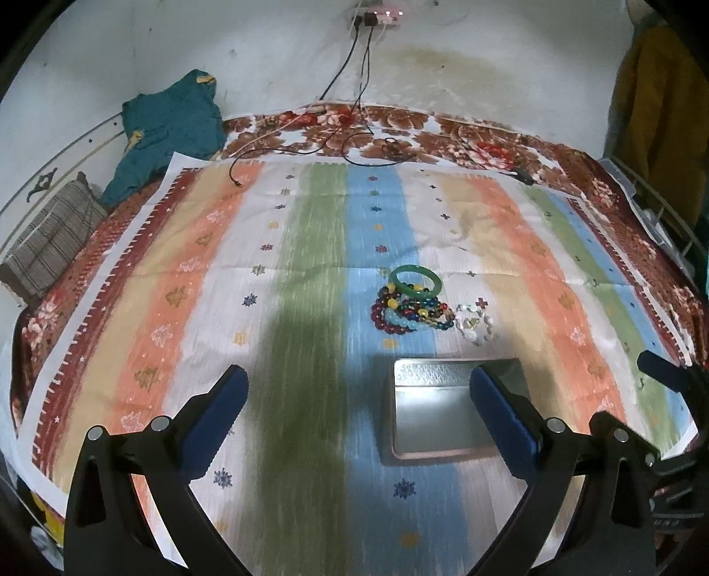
### Estimate the distance between the camera and pixel (486, 79). In meters, please.
roughly 0.700 m

### What distance separates pixel (268, 326) from the camera? In meters, please.
roughly 0.327 m

### From the camera, how far is pixel (329, 85)? In meters, please.
roughly 0.761 m

